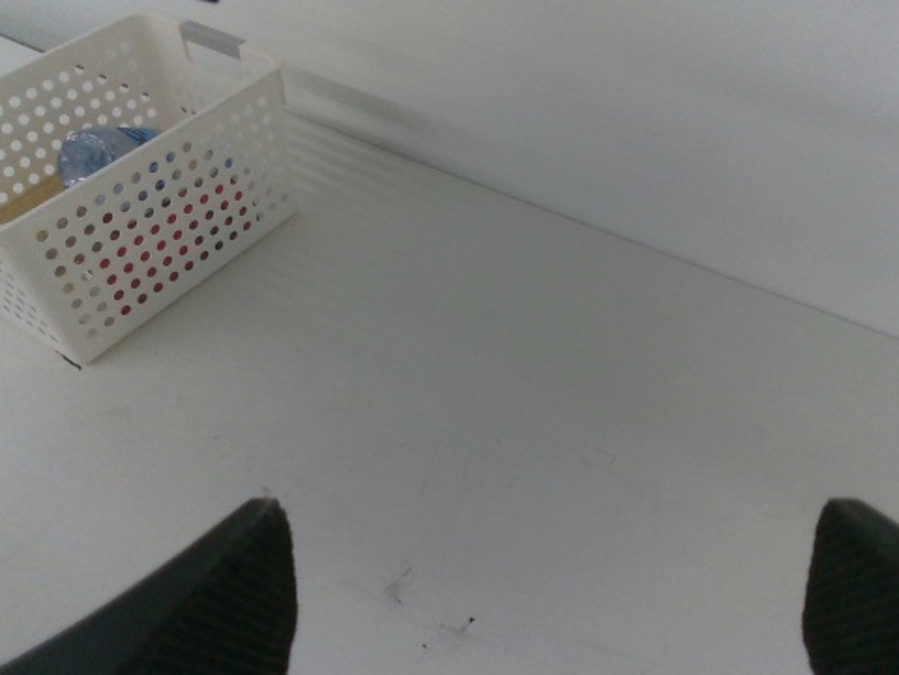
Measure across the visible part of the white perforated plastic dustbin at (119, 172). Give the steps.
Actual size: about 21.7 cm
Endpoints: (38, 59), (199, 282)
Apparent size = sqrt((199 - 38)^2 + (282 - 59)^2) = 275 px
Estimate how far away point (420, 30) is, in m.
0.730
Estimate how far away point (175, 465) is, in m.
0.585
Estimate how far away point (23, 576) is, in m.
0.528
